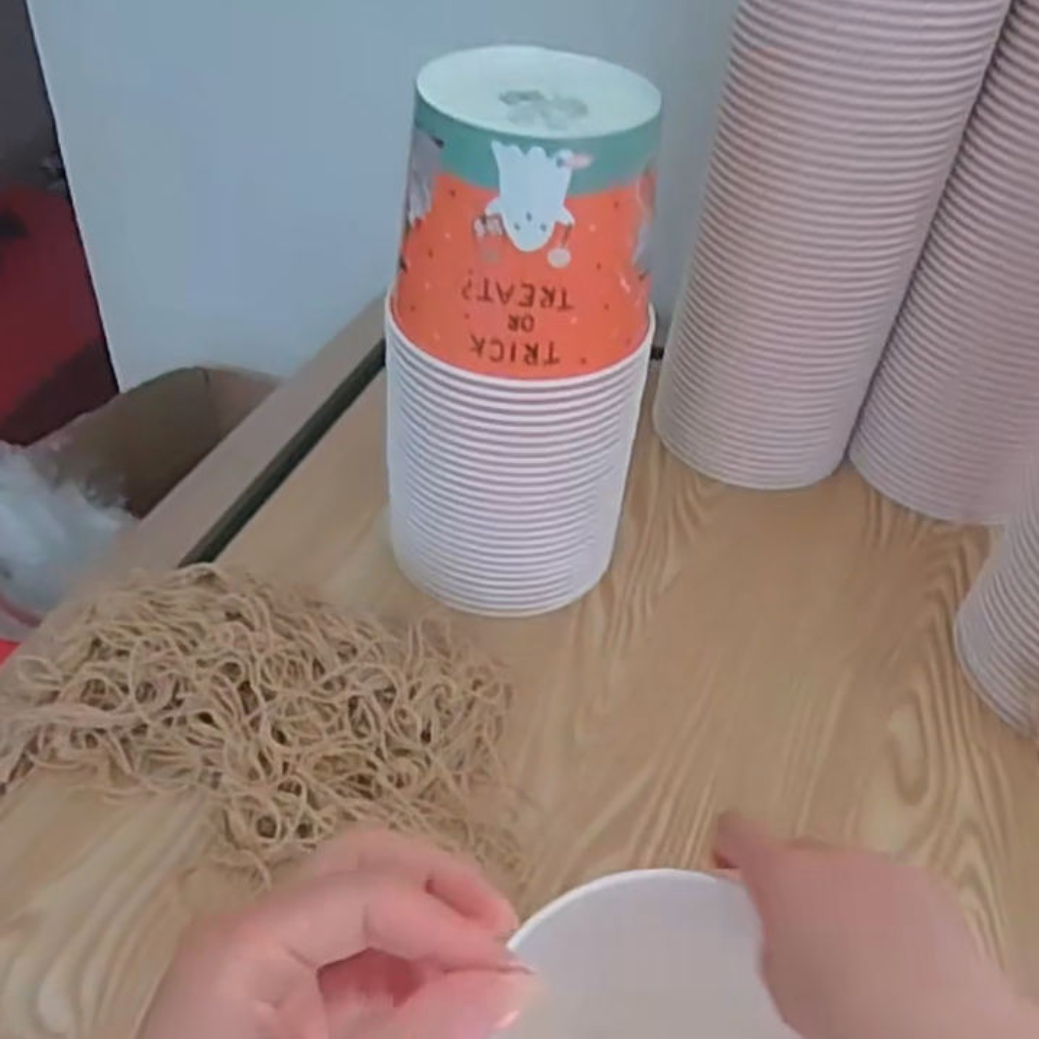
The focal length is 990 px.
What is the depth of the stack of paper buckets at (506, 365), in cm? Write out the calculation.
Endpoints: (553, 49), (481, 613)
Physical span ≈ 35.6 cm
Span in the image = sqrt((553 - 481)^2 + (613 - 49)^2) = 569 px
Distance from the camera = focal length * physical span / span in the image = 990 * 35.6 / 569 = 61.9 cm
